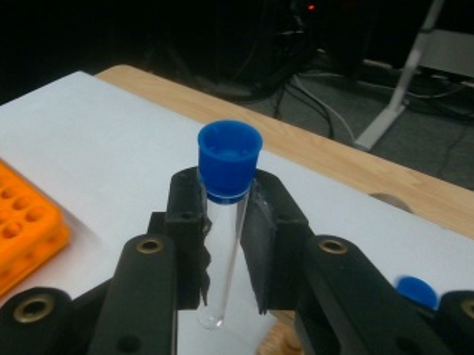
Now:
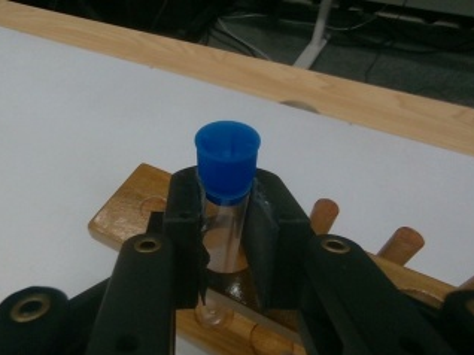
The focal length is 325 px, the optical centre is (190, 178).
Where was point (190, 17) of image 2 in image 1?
[268, 73]
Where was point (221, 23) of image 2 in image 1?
[296, 79]
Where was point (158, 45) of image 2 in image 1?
[263, 124]
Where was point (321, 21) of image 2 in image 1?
[401, 88]
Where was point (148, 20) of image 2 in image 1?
[229, 73]
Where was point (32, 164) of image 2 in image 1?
hidden
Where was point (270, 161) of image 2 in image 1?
[368, 252]
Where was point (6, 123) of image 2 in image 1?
[147, 183]
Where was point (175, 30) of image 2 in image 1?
[252, 84]
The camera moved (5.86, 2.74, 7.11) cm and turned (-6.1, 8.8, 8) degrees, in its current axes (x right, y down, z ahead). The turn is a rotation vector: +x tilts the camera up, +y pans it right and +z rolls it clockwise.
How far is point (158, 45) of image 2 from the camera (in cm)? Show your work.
Same point in image 1: (263, 124)
Lens distortion: small
Without the rotation = (263, 124) rotated by (6.1, -8.8, -8) degrees = (203, 83)
Shift in x = 203 - 158 = 45 px
Pixels from centre = 203 - 190 = 13 px
Depth = (focal length * move right - pixels from centre * move ahead) / shift = (325 * 5.86 - 13 * 7.11) / 45 = (1904.5 - 92.43) / 45 = 1812.07 / 45 = 40.3 cm
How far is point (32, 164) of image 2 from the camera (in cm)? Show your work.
Same point in image 1: hidden, so can't triangulate
Depth by eye ~ 25.5 cm
